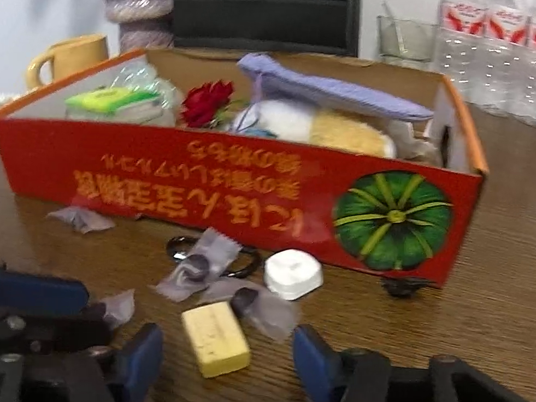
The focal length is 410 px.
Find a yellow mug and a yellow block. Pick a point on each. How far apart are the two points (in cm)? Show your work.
Yellow mug: pixel (70, 55), depth ≈ 52.0 cm
Yellow block: pixel (213, 329), depth ≈ 17.3 cm
Difference in the image plane ≈ 37.8 cm
Depth difference = 52.0 - 17.3 = 34.7 cm
Straight-line distance = √(difference in the image plane² + depth difference²) = √(37.8² + 34.7²) = 51.3 cm
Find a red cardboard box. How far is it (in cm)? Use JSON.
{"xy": [377, 216], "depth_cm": 18.9}
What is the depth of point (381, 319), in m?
0.19
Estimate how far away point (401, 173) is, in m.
0.17
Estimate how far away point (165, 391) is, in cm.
16.0
